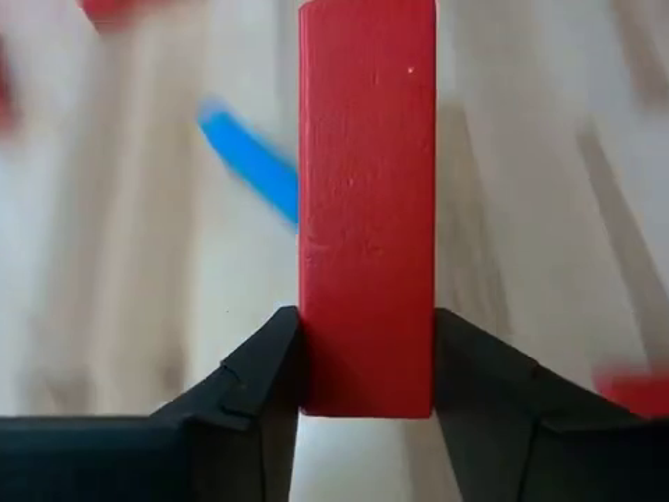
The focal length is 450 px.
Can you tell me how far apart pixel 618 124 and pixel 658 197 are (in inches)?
1.40

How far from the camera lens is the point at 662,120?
189 millimetres

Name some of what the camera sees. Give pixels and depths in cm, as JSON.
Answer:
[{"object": "red block", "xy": [365, 211], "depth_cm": 9.7}]

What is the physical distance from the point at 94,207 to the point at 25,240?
3.9cm

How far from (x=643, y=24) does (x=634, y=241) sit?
0.108 metres

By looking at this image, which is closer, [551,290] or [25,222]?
[551,290]

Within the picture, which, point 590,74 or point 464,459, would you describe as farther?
point 590,74

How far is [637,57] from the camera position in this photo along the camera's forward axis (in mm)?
202

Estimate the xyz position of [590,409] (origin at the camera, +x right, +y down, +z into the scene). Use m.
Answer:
(0.035, 0.022, 0.063)

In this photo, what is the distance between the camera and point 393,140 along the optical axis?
0.096m

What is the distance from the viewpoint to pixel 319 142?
97mm

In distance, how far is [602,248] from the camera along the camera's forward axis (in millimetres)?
175

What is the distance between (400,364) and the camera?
0.316 feet

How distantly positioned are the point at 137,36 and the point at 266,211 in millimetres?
146

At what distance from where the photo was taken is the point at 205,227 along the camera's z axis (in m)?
0.206

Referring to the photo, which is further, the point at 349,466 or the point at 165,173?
the point at 165,173

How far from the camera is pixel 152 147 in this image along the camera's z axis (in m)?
0.228

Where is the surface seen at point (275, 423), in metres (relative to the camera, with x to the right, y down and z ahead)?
(-0.010, 0.028, 0.072)
